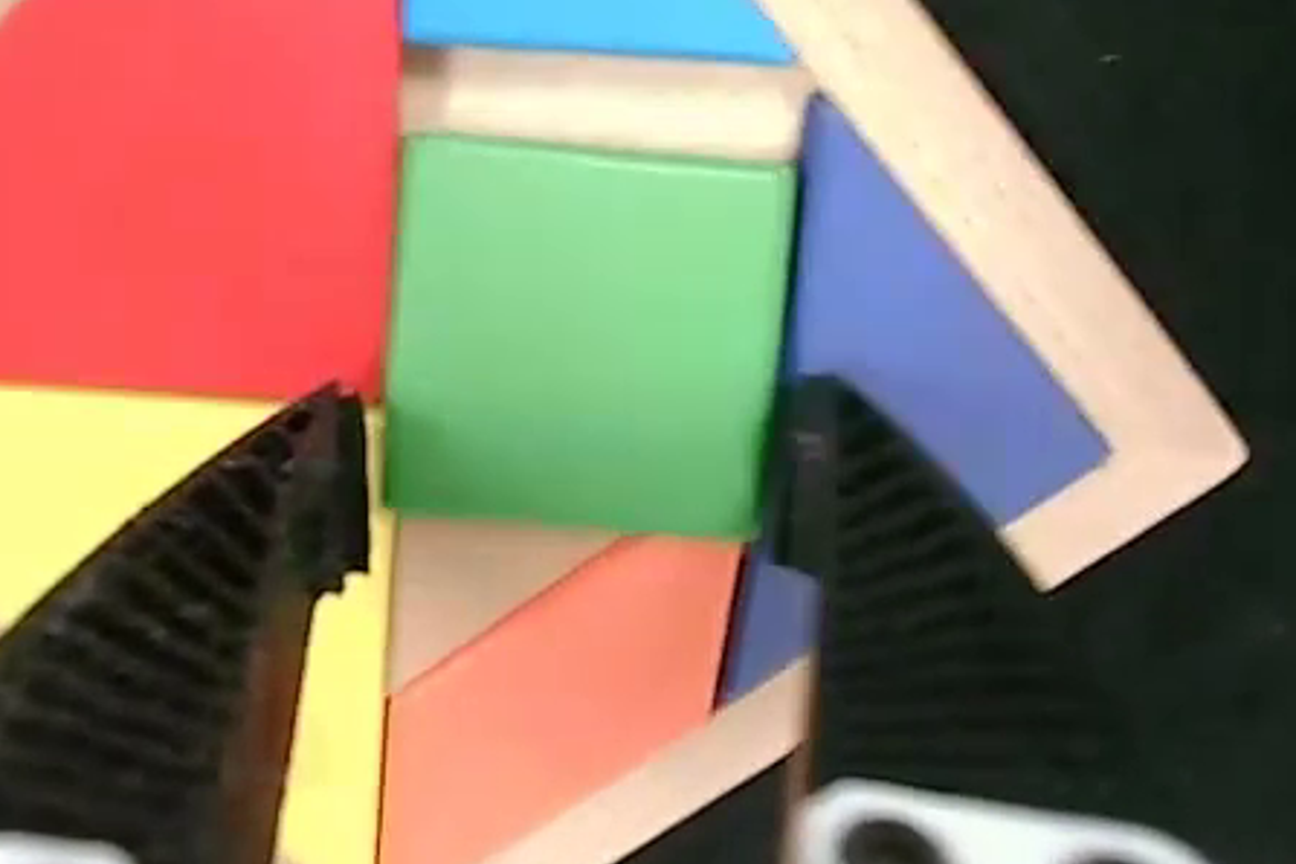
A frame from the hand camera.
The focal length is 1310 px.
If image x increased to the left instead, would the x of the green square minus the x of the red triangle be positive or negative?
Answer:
negative
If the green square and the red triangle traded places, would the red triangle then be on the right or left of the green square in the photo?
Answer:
right
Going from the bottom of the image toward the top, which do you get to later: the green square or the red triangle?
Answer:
the red triangle
